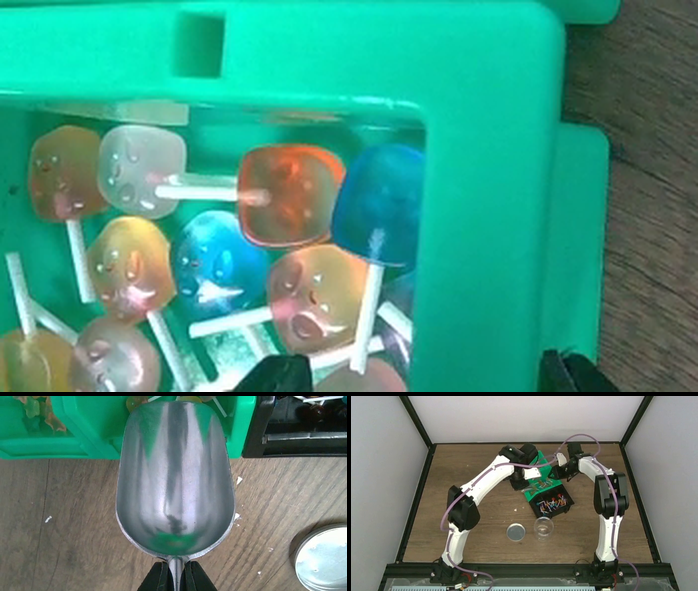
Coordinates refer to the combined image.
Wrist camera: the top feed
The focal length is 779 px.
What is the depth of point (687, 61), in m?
0.13
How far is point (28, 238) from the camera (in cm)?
19.2
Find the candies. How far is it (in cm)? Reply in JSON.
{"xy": [205, 279], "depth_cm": 16.4}
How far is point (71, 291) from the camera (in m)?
0.19
